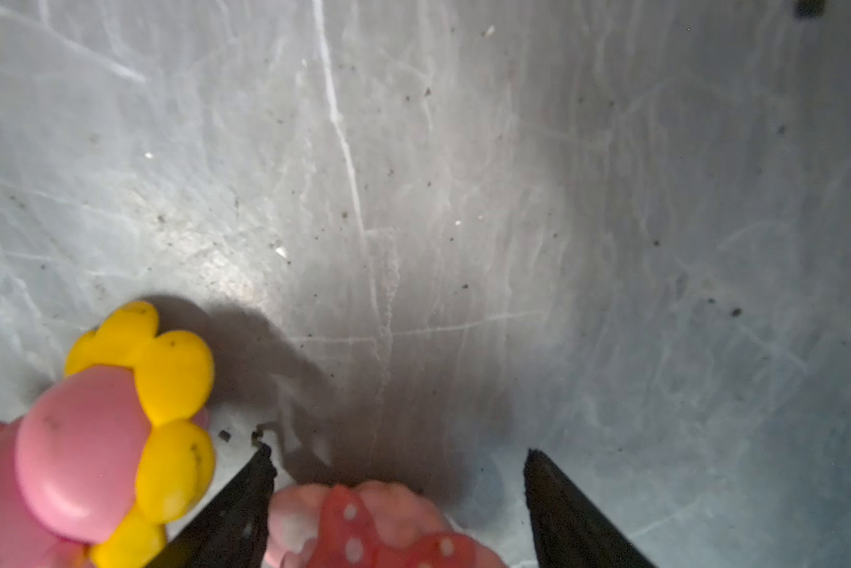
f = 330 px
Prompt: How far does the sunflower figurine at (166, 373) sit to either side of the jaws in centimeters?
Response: 5.2 left

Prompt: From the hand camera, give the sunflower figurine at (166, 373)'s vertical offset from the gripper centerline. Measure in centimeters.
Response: 3.7 up

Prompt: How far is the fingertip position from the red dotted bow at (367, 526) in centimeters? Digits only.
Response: 1.7

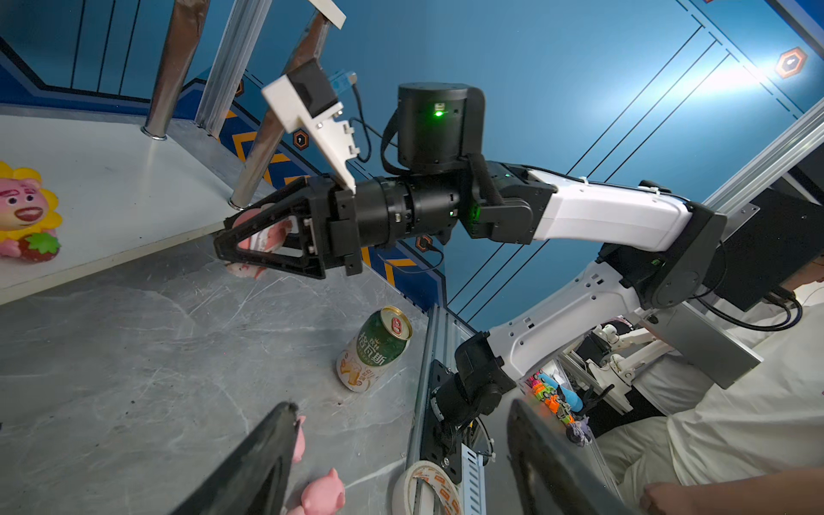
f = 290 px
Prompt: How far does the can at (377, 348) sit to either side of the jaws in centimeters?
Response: 2.8 left

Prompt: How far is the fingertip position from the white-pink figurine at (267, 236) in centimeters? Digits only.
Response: 18.3

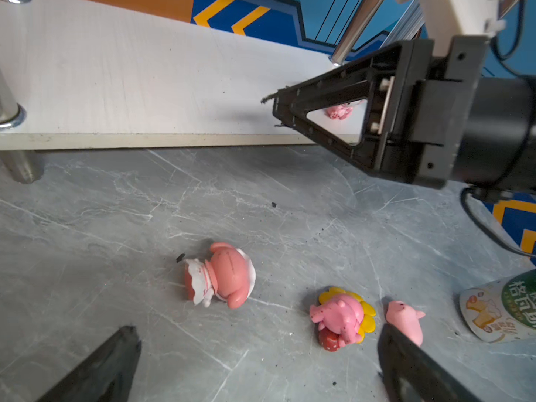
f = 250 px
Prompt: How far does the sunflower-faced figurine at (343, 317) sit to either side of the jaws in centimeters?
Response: 8.0 right

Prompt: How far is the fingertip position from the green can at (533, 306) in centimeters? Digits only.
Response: 35.9

